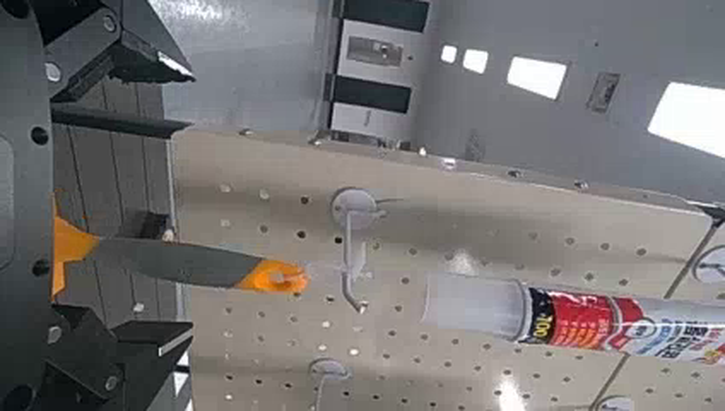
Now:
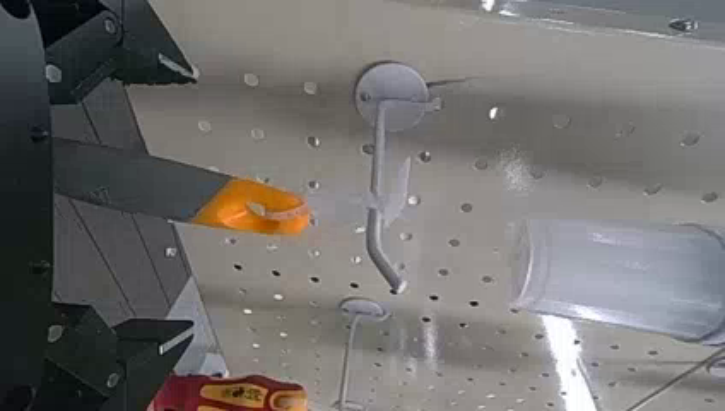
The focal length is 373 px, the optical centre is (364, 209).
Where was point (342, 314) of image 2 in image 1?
[311, 375]
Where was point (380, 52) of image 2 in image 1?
[348, 182]
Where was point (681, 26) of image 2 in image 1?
[514, 174]
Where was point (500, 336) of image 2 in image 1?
[439, 390]
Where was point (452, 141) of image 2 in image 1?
[392, 235]
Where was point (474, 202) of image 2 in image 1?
[410, 277]
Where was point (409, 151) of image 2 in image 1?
[366, 241]
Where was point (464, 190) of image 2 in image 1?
[402, 269]
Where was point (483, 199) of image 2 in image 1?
[415, 275]
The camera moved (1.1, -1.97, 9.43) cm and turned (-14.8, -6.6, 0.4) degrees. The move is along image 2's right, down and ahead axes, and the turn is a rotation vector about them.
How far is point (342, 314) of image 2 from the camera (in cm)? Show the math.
In image 1: (311, 375)
Lens distortion: small
Without the rotation = (311, 375) rotated by (14.8, 6.6, -0.4) degrees = (358, 269)
Shift in y = 269 - 314 = -45 px
Pixels from centre = 269 - 209 = 60 px
Depth = (focal length · move down - pixels from centre · move ahead) / shift = (373 · (-1.97) - 60 · 9.43) / (-45) = (-734.81 - 565.8) / (-45) = -1300.61 / (-45) = 28.9 cm
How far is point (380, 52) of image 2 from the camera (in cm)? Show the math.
In image 1: (348, 182)
Lens distortion: small
Without the rotation = (348, 182) rotated by (14.8, 6.6, -0.4) degrees = (391, 81)
Shift in y = 81 - 52 = 29 px
Pixels from centre = 81 - 209 = -128 px
Depth = (focal length · move down - pixels from centre · move ahead) / shift = (373 · (-1.97) - (-128) · 9.43) / 29 = (-734.81 - (-1207.04)) / 29 = 472.23 / 29 = 16.3 cm
